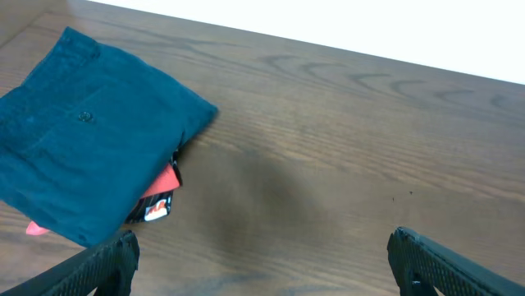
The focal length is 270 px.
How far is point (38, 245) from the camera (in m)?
0.34
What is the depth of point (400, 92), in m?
0.58
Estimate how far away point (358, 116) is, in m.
0.53
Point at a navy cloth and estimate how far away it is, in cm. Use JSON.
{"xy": [99, 115], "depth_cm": 34.3}
